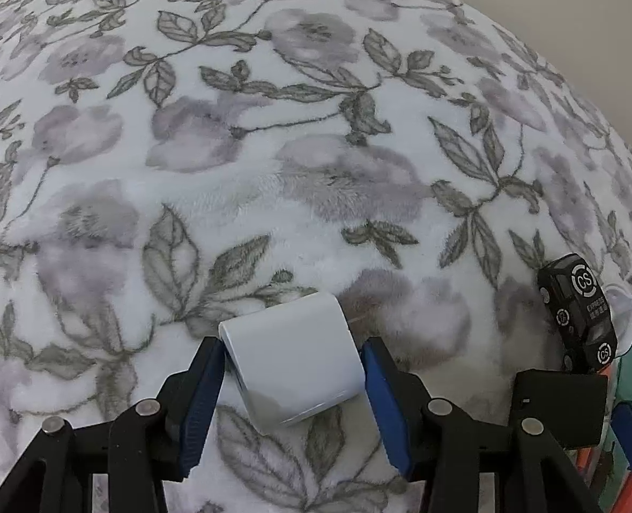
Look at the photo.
The distance between the lens and the white charger block at [291, 360] is 10 centimetres.
Along the viewing axis, the flowered blanket at [238, 135] lies beyond the surface at [50, 382] by 5 centimetres.
The direct distance between the white charger block at [291, 360] and the flowered blanket at [238, 135] works out to 11 centimetres.
